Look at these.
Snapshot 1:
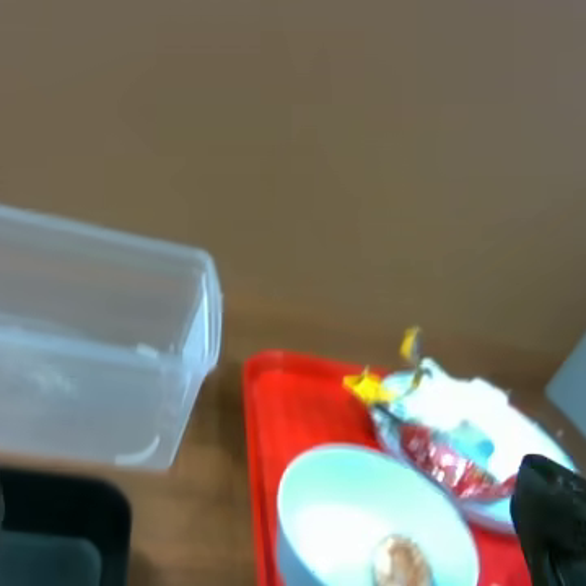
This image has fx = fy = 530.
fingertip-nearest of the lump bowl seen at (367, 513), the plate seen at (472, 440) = lump bowl
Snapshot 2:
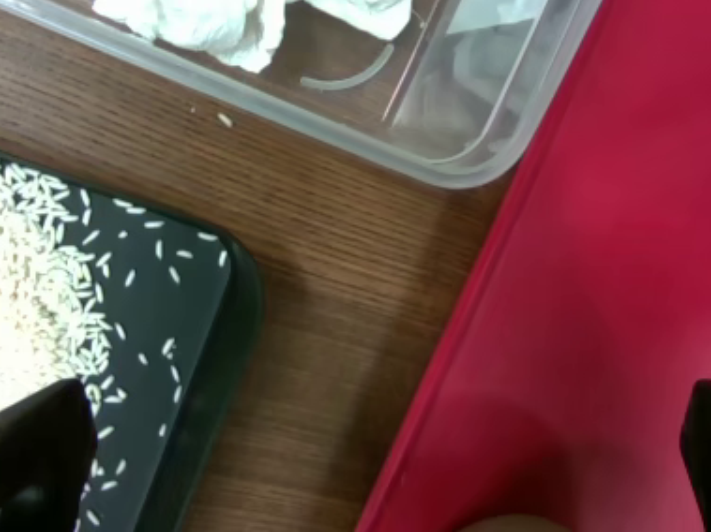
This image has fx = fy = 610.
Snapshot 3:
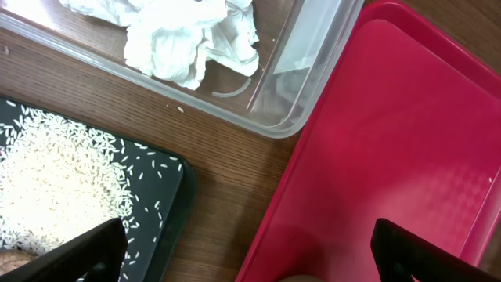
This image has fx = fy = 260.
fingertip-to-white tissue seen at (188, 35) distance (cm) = 14.5
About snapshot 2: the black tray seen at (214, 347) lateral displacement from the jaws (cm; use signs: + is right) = -6.7
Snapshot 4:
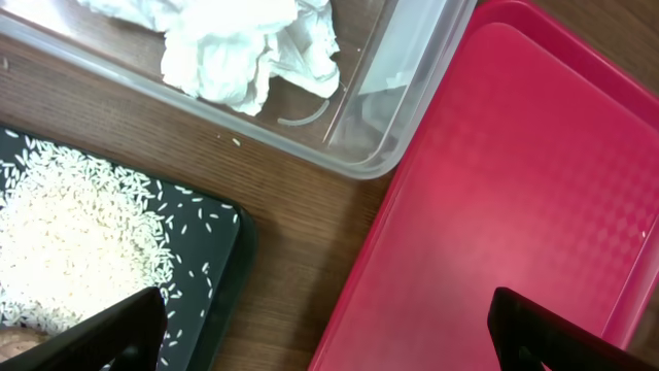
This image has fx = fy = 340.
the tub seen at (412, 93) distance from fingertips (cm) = 10.1
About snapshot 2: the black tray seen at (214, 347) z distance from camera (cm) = 23.1
